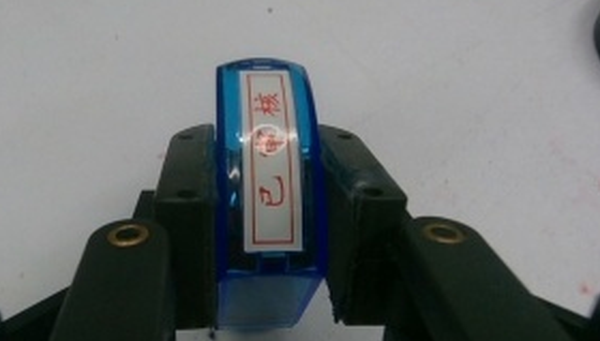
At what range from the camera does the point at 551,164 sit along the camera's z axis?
16.7 cm

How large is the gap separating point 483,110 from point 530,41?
3.9 centimetres

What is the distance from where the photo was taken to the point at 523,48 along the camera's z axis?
0.191m

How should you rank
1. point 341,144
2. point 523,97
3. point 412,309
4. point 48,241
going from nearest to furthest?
point 412,309
point 341,144
point 48,241
point 523,97

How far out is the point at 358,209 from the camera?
8.3cm

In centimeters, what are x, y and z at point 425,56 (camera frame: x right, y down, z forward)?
(4.7, -4.3, 18.7)

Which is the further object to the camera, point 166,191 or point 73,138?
point 73,138

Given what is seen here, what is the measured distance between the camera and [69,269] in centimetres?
14.1

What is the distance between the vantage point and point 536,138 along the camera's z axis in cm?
17.1

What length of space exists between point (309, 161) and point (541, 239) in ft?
0.309

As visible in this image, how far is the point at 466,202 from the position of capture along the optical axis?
158mm

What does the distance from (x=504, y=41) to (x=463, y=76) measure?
0.079 feet

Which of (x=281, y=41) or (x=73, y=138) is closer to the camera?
(x=73, y=138)

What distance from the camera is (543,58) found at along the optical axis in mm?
188

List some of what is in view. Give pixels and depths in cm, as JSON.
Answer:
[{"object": "blue stamp", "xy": [268, 204], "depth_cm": 9.3}]

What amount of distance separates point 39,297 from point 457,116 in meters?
0.154

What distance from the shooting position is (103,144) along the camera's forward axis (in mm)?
163

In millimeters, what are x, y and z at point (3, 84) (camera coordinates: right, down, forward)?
(-119, -35, 174)
